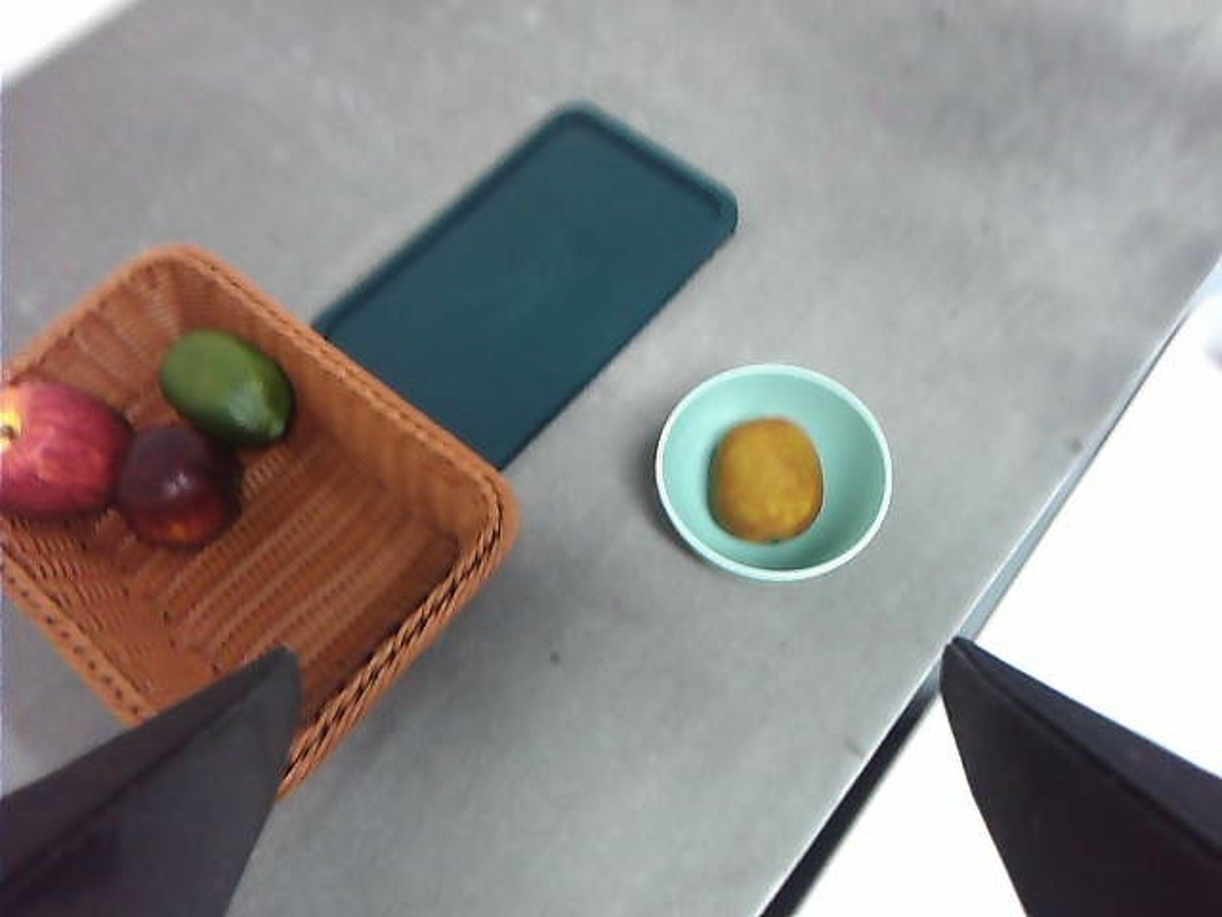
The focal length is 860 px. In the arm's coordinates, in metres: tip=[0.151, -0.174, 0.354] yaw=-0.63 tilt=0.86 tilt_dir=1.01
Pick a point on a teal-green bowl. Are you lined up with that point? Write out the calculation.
Teal-green bowl: pixel (770, 390)
Where the gripper would land if lowered straight down: (683, 858)
Offset right in the picture ~ 0.058 m
Offset up in the picture ~ 0.236 m
Picture right, in the arm's axes = (cos(yaw), sin(yaw)) = (cos(-0.63), sin(-0.63)) = (0.808, -0.589)
Picture up, in the arm's axes = (-sin(yaw), cos(yaw)) = (0.589, 0.808)
Move = offset right * picture right + offset up * picture up = 0.058 * (0.808, -0.589) + 0.236 * (0.589, 0.808) = (0.186, 0.157) m
Target = tip + move = (0.151, -0.174) + (0.186, 0.157) = (0.337, -0.017) m
Length of the move = sqrt(0.186**2 + 0.157**2) = 0.243 m
Lined up (within 0.02 m)? 0.243 >= 0.02, so no
